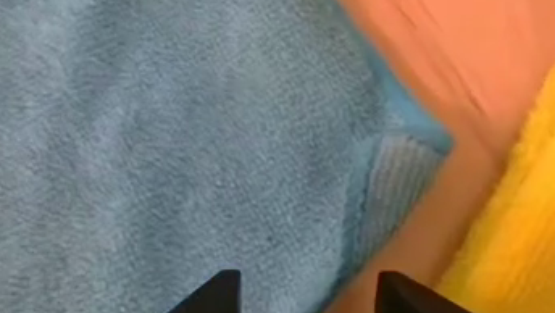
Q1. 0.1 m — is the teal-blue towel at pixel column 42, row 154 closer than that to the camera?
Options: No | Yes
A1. No

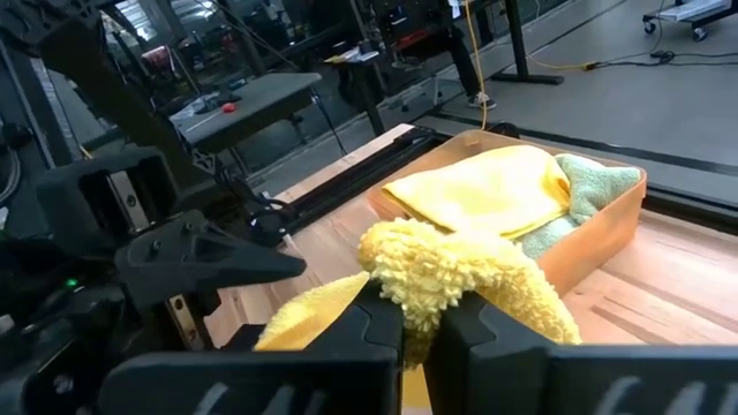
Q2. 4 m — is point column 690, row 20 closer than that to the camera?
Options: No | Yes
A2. Yes

